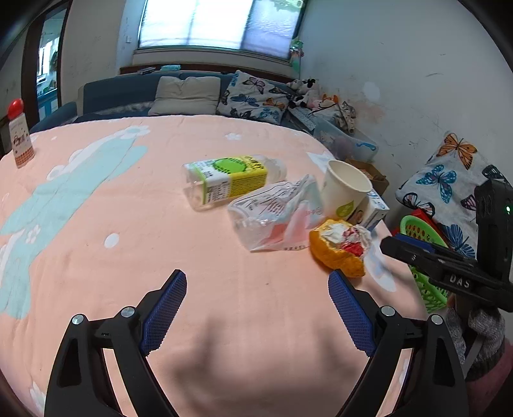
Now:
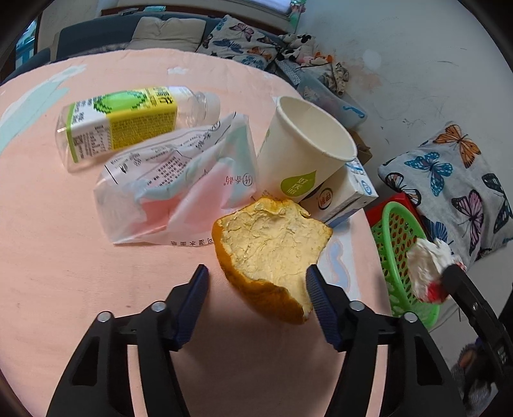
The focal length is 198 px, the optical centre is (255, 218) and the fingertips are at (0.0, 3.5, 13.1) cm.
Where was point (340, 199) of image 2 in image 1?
[367, 215]
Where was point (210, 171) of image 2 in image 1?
[297, 208]
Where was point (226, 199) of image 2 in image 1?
[307, 223]
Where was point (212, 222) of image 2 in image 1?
[305, 235]
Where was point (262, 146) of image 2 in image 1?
[323, 192]
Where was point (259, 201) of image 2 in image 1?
[326, 222]
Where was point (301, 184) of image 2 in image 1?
[346, 209]
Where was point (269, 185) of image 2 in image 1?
[330, 212]
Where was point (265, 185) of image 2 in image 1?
[328, 213]
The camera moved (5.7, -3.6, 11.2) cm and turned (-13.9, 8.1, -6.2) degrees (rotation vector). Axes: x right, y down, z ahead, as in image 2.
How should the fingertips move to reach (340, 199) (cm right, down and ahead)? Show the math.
Match in image 1: (367, 215)
Lens distortion: too large to triangulate
Depth: about 14.9 cm
Right of the camera: about 6.8 cm
Down from the camera: about -1.5 cm
From the fingertips = (right, down, depth) - fingertips = (6.8, -1.5, 14.9) - (0.0, 3.5, 13.1) = (6.8, -5.0, 1.8) cm
Between the fingers? no
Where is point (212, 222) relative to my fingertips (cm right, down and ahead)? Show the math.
Match in image 1: (305, 235)
Lens distortion: small
With the camera's turn undone = (305, 235) rotated by (13.9, -8.1, 6.2) degrees = (277, 191)
Shift in x = 277 - 212 = 65 px
Pixels from centre = 277 - 255 = 22 px
Depth = (focal length * move right - pixels from centre * move ahead) / shift = (198 * 5.7 - 22 * 11.2) / 65 = (1128.6 - 246.4) / 65 = 882.2 / 65 = 13.6 cm
Right of the camera = (x - centre x) * depth / focal length = (212 - 255) * 13.6 / 198 = -3.0 cm
Down from the camera = (y - centre y) * depth / focal length = (222 - 218) * 13.6 / 198 = 0.3 cm
From the fingertips = (right, down, depth) - fingertips = (-3.0, 0.3, 13.6) - (0.0, 3.5, 13.1) = (-3.0, -3.2, 0.5) cm
Between the fingers? no
